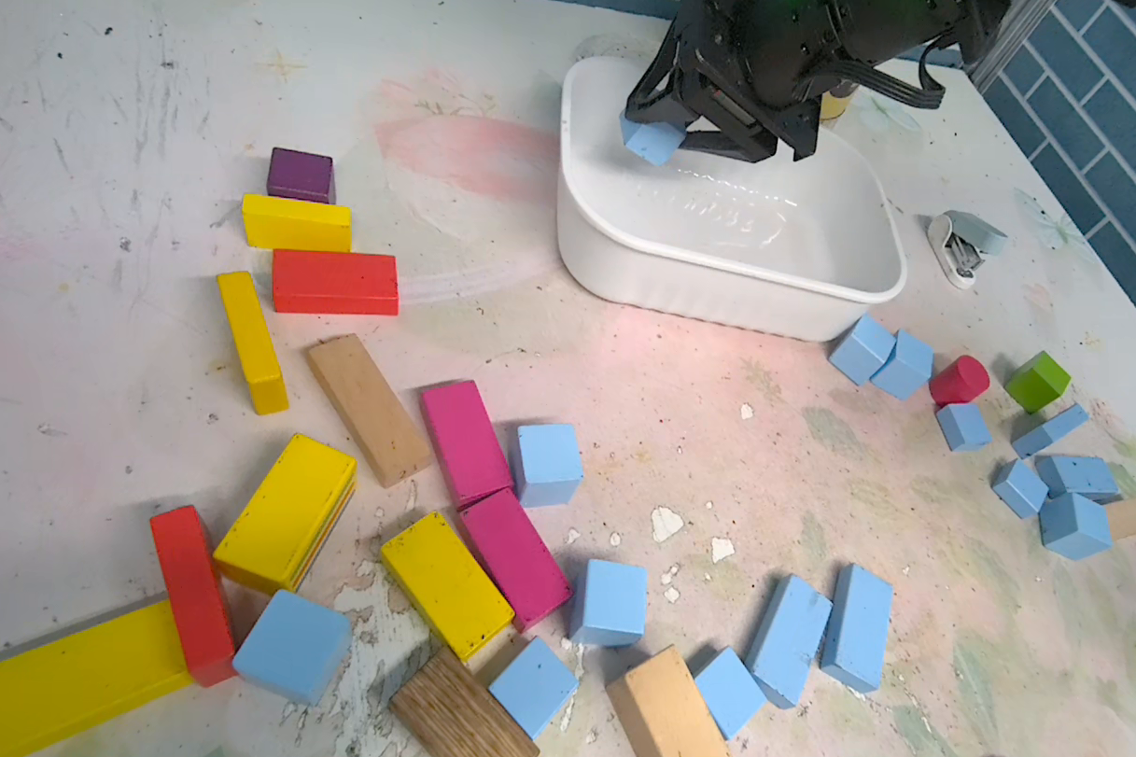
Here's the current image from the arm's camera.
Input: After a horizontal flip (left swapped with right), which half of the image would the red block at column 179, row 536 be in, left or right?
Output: right
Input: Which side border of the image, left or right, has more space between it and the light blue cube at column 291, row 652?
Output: right
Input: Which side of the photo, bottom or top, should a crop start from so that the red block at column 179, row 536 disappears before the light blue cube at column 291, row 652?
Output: top
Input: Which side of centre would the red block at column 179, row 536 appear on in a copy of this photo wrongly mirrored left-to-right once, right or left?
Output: right
